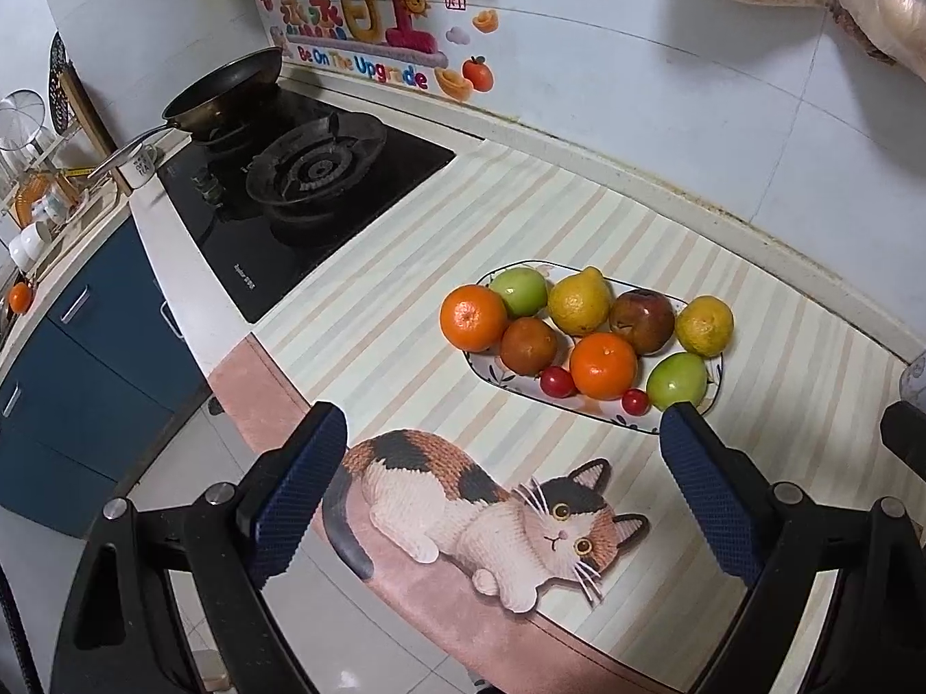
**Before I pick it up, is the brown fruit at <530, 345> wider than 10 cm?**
No.

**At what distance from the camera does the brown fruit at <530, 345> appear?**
37.7 cm.

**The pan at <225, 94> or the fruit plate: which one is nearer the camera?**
The fruit plate.

